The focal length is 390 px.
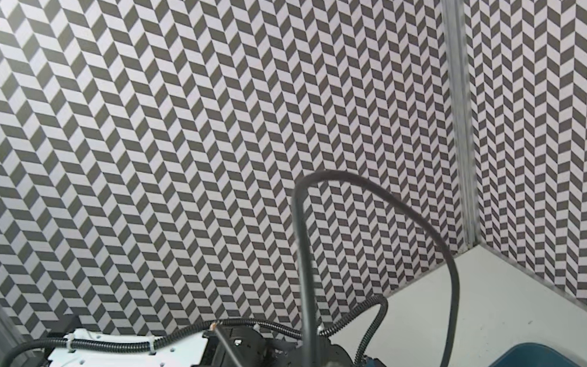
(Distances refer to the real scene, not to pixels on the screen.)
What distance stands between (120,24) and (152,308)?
0.506 m

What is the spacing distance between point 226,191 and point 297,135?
17.4 cm

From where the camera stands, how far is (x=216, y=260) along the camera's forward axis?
2.664 feet

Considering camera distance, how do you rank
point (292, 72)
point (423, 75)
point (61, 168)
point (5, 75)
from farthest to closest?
point (423, 75) > point (292, 72) > point (61, 168) > point (5, 75)

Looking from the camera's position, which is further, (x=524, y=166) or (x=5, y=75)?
(x=524, y=166)

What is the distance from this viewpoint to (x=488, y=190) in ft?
3.086

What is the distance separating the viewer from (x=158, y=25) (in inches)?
24.97

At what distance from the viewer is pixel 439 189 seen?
0.954m

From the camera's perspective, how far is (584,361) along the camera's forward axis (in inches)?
29.06

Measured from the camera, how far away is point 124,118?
667 mm

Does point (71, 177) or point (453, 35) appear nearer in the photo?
point (71, 177)

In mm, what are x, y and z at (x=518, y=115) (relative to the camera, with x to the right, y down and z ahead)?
(454, -131, 784)

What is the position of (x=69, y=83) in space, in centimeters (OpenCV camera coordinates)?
(-35.6, -15.0, 61.7)

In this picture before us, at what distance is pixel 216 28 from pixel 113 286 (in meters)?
0.489

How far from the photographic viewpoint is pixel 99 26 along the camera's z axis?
1.985 ft

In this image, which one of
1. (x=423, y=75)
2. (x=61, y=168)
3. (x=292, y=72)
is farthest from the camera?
(x=423, y=75)

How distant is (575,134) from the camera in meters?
0.689

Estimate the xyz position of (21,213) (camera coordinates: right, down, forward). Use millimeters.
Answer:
(-453, 46, 658)

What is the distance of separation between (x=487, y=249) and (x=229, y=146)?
722 millimetres

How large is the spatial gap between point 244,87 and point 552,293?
784 mm

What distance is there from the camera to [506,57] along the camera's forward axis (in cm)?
75.5

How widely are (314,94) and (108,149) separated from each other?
15.39 inches

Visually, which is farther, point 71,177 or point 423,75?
point 423,75
